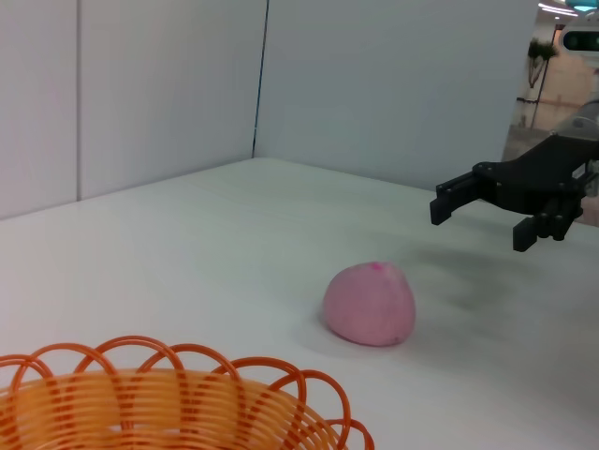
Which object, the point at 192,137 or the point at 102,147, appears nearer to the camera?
the point at 102,147

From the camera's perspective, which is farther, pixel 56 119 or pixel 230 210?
pixel 230 210

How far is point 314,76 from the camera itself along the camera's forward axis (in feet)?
2.763

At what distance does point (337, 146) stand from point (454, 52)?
207 mm

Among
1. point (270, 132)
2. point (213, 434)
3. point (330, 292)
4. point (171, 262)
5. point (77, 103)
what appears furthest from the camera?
point (270, 132)

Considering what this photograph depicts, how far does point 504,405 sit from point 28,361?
253 mm

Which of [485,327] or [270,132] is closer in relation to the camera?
[485,327]

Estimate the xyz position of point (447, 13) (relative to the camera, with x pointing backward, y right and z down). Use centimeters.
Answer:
(-75.8, 20.4, -28.2)

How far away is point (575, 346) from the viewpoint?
410 mm

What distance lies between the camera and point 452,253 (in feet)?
1.876

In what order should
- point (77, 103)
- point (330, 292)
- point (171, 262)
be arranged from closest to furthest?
point (330, 292), point (171, 262), point (77, 103)

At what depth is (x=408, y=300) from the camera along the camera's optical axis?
374 millimetres

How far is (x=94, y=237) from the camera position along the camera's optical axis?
19.81 inches

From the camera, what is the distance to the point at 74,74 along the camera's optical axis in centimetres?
54.1

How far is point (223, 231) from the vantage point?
55.7 centimetres

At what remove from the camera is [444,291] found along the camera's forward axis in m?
0.478

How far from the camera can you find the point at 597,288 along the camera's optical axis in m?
0.524

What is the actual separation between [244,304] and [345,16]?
537mm

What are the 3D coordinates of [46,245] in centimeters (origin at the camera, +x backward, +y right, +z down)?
(-47.6, -20.4, 1.4)

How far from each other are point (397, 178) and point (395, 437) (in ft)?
1.931

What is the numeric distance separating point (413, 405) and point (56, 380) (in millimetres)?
186

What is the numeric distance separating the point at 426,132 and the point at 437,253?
29.6cm

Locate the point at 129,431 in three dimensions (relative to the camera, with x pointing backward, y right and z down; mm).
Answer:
(-259, -74, 92)
